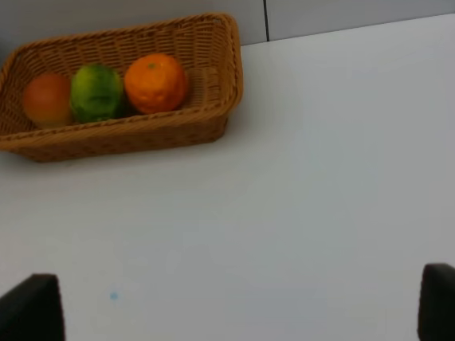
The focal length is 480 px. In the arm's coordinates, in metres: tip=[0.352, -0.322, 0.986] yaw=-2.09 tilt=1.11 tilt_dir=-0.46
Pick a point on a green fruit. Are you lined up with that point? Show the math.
Green fruit: pixel (96, 92)
Going straight down, the gripper lands: below the image
Error right in the image ≈ -0.166 m
Error up in the image ≈ 0.350 m
Image right, in the arm's axes = (cos(yaw), sin(yaw)) = (cos(-2.09), sin(-2.09)) = (-0.496, -0.868)
Image up, in the arm's axes = (-sin(yaw), cos(yaw)) = (0.868, -0.496)
Move = error right × image right + error up × image up = -0.166 × (-0.496, -0.868) + 0.350 × (0.868, -0.496) = (0.386, -0.030) m
Target = tip + move = (0.352, -0.322) + (0.386, -0.030) = (0.738, -0.352) m
Length of the move = √(0.386² + (-0.030)²) = 0.387 m
Lined up (within 0.02 m)? 0.387 ≥ 0.02, so no
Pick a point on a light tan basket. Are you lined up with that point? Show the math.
Light tan basket: pixel (130, 132)
Going straight down, the gripper lands: below the image
Error right in the image ≈ -0.125 m
Error up in the image ≈ 0.296 m
Image right, in the arm's axes = (cos(yaw), sin(yaw)) = (cos(-2.09), sin(-2.09)) = (-0.496, -0.868)
Image up, in the arm's axes = (-sin(yaw), cos(yaw)) = (0.868, -0.496)
Move = error right × image right + error up × image up = -0.125 × (-0.496, -0.868) + 0.296 × (0.868, -0.496) = (0.319, -0.038) m
Target = tip + move = (0.352, -0.322) + (0.319, -0.038) = (0.671, -0.360) m
Length of the move = √(0.319² + (-0.038)²) = 0.321 m
Lined up (within 0.02 m)? 0.321 ≥ 0.02, so no
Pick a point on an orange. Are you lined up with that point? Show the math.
Orange: pixel (154, 83)
Going straight down, the gripper lands: below the image
Error right in the image ≈ -0.106 m
Error up in the image ≈ 0.369 m
Image right, in the arm's axes = (cos(yaw), sin(yaw)) = (cos(-2.09), sin(-2.09)) = (-0.496, -0.868)
Image up, in the arm's axes = (-sin(yaw), cos(yaw)) = (0.868, -0.496)
Move = error right × image right + error up × image up = -0.106 × (-0.496, -0.868) + 0.369 × (0.868, -0.496) = (0.373, -0.091) m
Target = tip + move = (0.352, -0.322) + (0.373, -0.091) = (0.725, -0.413) m
Length of the move = √(0.373² + (-0.091)²) = 0.384 m
Lined up (within 0.02 m)? 0.384 ≥ 0.02, so no
